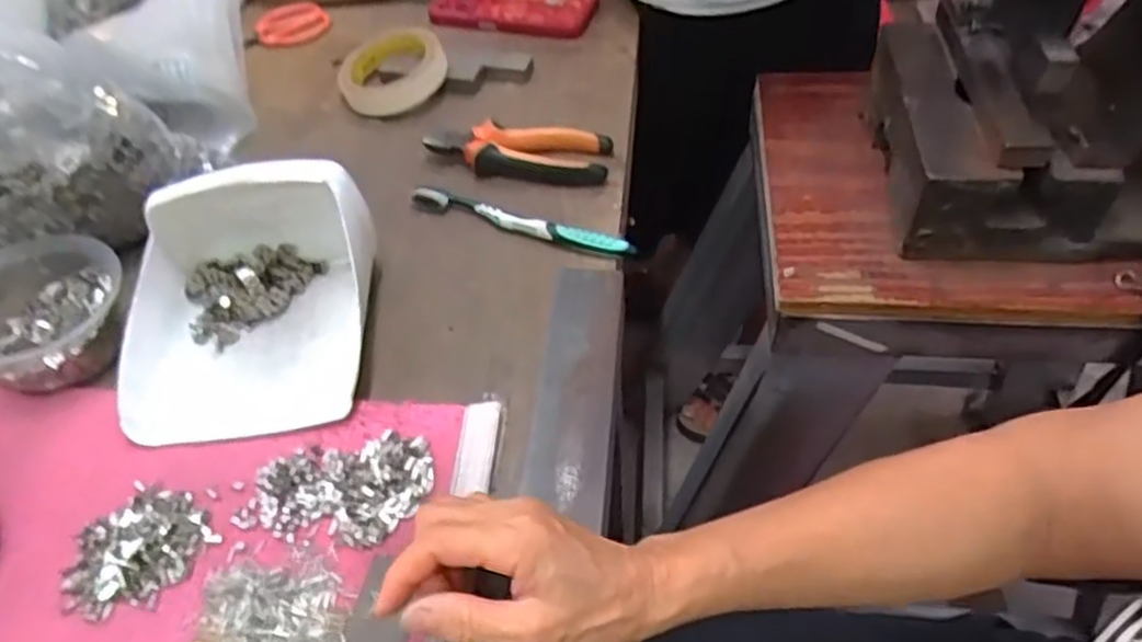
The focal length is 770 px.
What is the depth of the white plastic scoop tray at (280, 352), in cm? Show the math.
Edge pixels: (245, 163), (245, 437)
Real span ≈ 17.9 cm
Span in pixels = 437 - 163 = 274 px
Depth = focal length · real span / span in pixels = 770 · 17.9 / 274 = 50.3 cm
